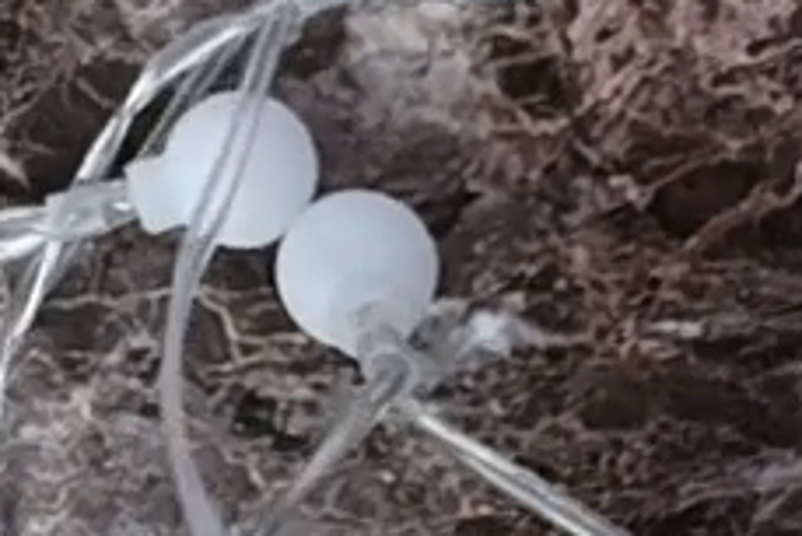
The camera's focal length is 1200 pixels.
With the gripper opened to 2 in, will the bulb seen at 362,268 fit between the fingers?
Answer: Yes
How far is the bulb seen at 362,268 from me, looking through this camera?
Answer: 4.7 in
